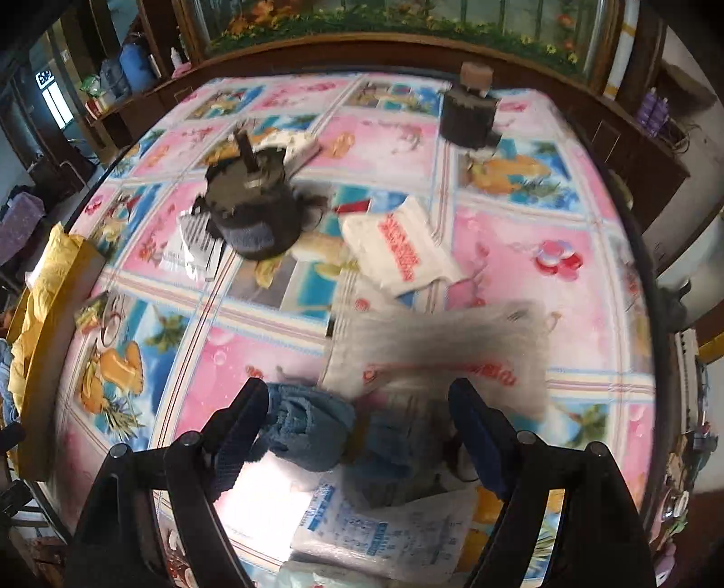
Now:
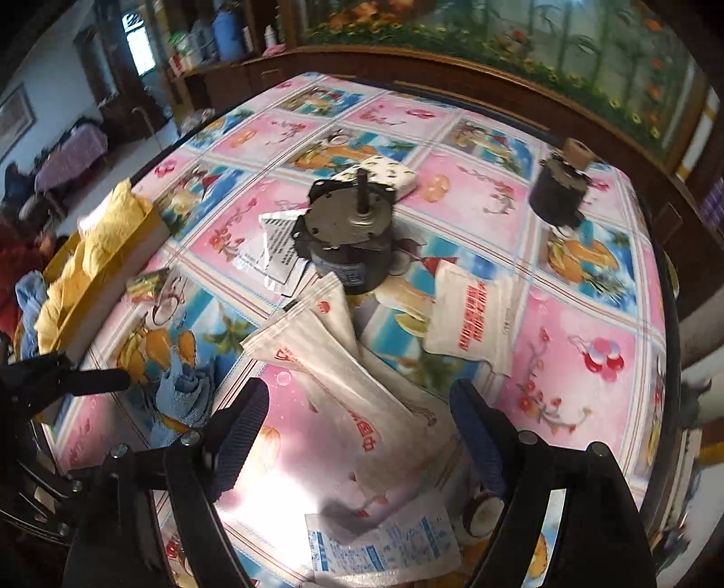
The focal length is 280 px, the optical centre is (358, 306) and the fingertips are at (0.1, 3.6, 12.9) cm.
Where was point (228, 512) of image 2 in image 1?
[221, 506]
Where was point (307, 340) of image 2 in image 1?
[236, 314]
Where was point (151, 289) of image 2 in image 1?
[95, 314]
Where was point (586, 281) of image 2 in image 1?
[516, 191]
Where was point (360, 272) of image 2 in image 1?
[267, 232]
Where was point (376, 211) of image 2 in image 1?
[267, 170]
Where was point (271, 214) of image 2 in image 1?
[186, 211]
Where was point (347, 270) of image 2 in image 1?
[253, 233]
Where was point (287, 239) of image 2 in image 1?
[201, 227]
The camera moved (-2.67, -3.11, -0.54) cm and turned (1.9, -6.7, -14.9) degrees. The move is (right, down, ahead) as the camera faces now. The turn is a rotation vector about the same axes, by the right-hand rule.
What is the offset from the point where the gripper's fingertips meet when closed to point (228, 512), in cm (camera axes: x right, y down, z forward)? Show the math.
In image 1: (221, 506)
Lens distortion: too large to triangulate
Depth by eye ≈ 13.3 cm
Right of the camera ≈ -8.7 cm
Down from the camera ≈ 13.7 cm
From the fingertips = (right, down, depth) - fingertips = (-8.7, 13.7, 13.3) - (0.1, 3.6, 12.9) = (-8.8, 10.1, 0.4) cm
Between the fingers? no
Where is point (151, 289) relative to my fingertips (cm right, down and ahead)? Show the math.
In image 1: (95, 314)
Lens distortion: too large to triangulate
Depth by eye ≈ 20.7 cm
Right of the camera ≈ -19.2 cm
Down from the camera ≈ -1.6 cm
From the fingertips = (right, down, depth) - fingertips = (-19.2, -1.6, 20.7) - (0.1, 3.6, 12.9) = (-19.3, -5.2, 7.8) cm
Between the fingers? no
